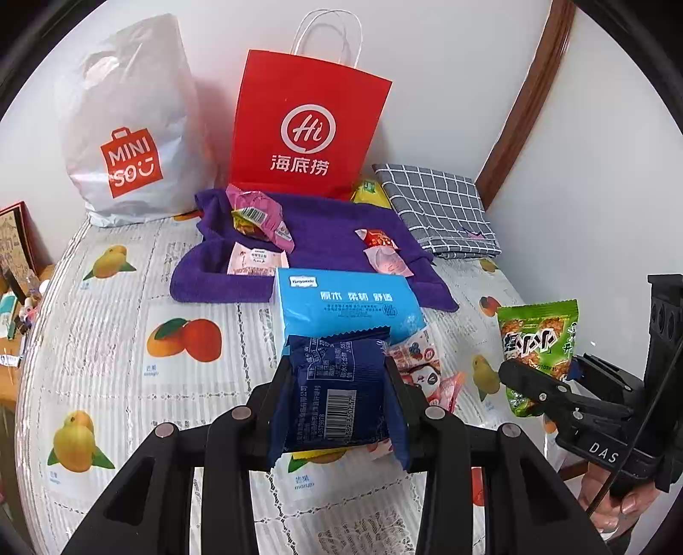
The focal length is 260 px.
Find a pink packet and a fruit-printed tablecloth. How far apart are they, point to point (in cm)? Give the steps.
Pink packet: at (261, 218), depth ≈ 31.9 cm
Fruit-printed tablecloth: at (128, 342), depth ≈ 20.7 cm
Gap in the image plane ≈ 19.0 cm
Depth gap = 31.9 - 20.7 = 11.2 cm
Distance = √(gap in the image plane² + depth gap²) = √(19.0² + 11.2²) = 22.1 cm
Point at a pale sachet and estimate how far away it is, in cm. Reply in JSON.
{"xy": [256, 258], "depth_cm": 30.8}
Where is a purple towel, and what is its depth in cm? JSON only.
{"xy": [325, 248], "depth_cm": 39.6}
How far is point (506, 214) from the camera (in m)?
0.641
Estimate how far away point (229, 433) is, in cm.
6.5
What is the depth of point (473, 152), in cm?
58.5
